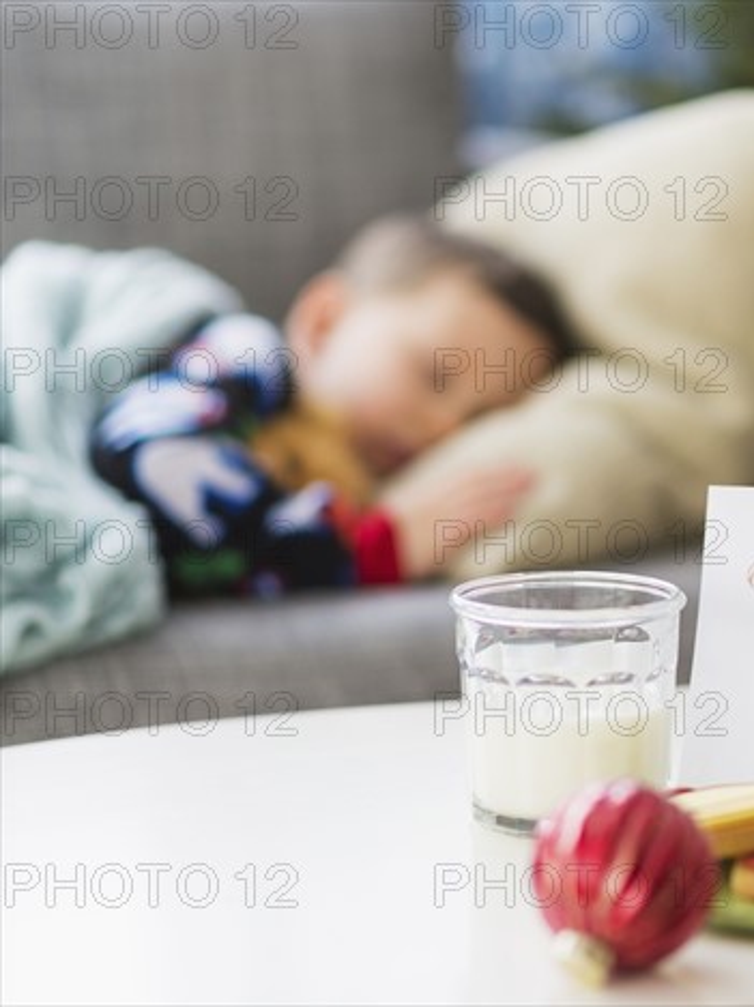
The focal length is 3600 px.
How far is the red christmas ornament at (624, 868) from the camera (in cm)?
123.7
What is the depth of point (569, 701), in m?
1.383
